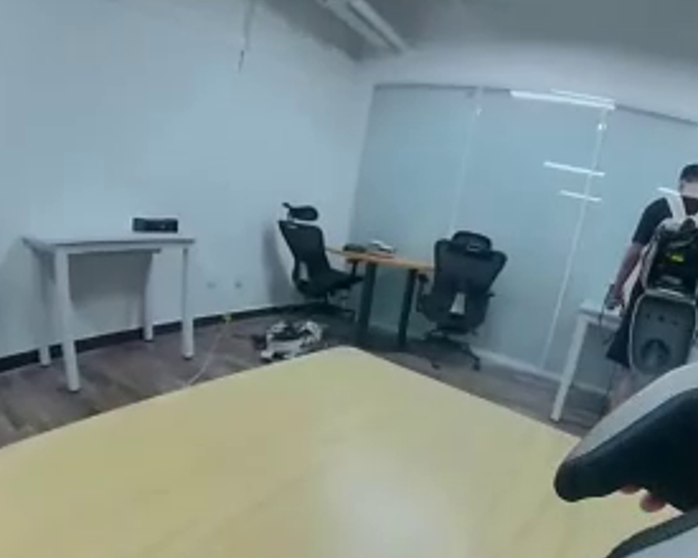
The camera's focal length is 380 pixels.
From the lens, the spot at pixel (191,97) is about 3.07 m away.
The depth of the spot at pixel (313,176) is 4.21 m.
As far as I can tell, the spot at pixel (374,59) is 4.43 m from the camera.
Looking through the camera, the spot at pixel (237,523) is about 0.25 m away.
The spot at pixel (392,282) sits 4.24 m from the camera.
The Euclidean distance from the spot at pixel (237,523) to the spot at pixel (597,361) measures 3.78 m.
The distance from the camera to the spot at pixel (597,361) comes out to 3.09 m.
